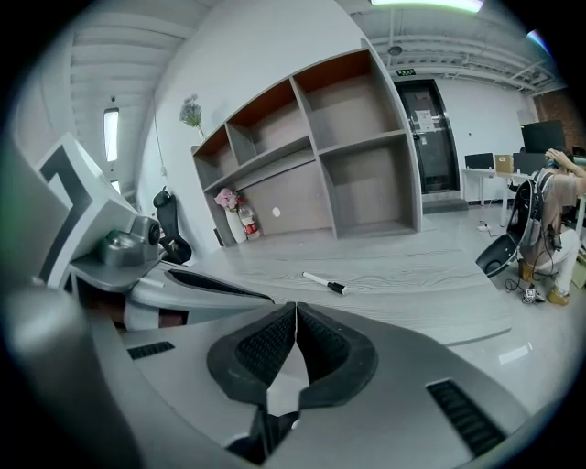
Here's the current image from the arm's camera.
the marker at pixel column 324, row 283 range from camera (inches)	10
the point at column 399, row 279 range from camera (inches)	8
the point at column 221, row 243 range from camera (inches)	31
the point at column 297, row 215 range from camera (inches)	25
the point at column 200, row 172 range from camera (inches)	25
the point at column 328, row 144 range from camera (inches)	18
the point at column 237, row 194 vs the point at column 251, row 132 nearer	point at column 251, row 132
range the point at column 221, row 243 to the marker at pixel column 324, row 283 (inches)	29
